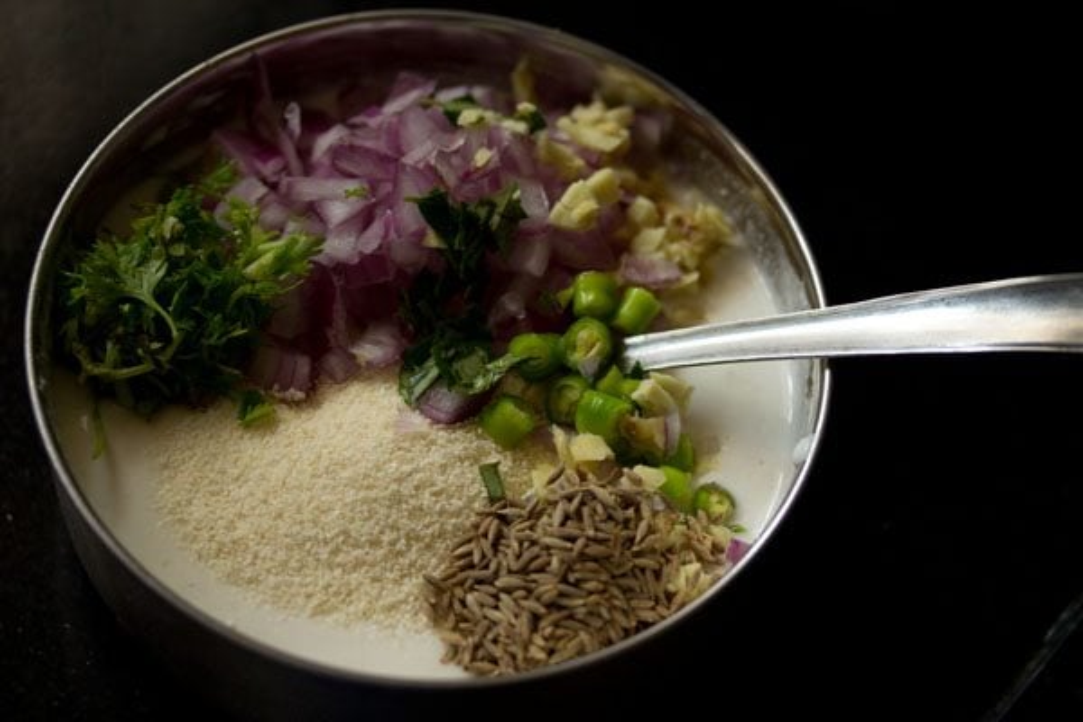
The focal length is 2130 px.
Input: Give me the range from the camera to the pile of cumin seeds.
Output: I'd estimate 341 millimetres.
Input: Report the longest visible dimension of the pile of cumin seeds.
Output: Roughly 49 millimetres.
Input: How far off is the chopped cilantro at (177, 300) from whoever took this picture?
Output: Close to 352 millimetres.
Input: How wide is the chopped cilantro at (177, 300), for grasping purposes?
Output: Looks like 44 millimetres.
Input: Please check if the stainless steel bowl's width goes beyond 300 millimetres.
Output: No
